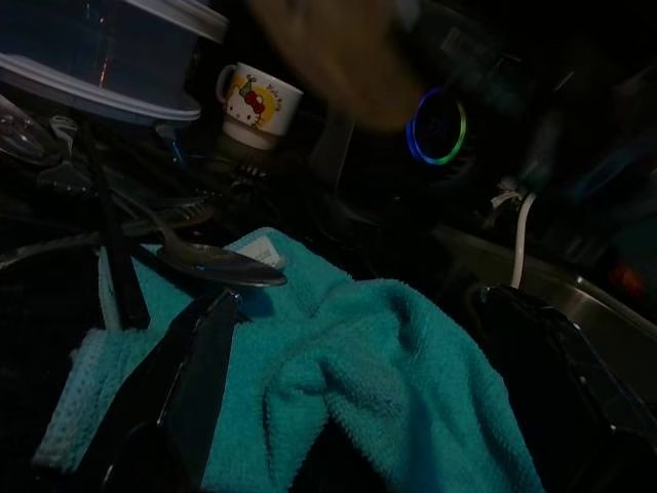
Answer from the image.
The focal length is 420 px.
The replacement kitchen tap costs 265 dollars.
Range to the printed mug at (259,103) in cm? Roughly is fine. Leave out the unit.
49
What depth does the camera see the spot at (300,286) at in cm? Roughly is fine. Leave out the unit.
21
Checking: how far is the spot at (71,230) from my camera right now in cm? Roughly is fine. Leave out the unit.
19
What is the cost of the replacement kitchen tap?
The replacement kitchen tap costs 265 dollars.
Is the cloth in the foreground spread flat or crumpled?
The cloth is crumpled, with several raised folds.
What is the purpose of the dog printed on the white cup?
The cup does not show a dog; it is printed with a white cat character wearing a red bow.
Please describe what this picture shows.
The picture shows a dimly lit counter beside a metal sink, with a teal cloth, metal cutlery, a printed cup, a plastic container and a glowing multicoloured ring, seen between dark gripper fingers.
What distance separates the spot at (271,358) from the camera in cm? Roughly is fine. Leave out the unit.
15
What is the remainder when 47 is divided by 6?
The remainder is 5.
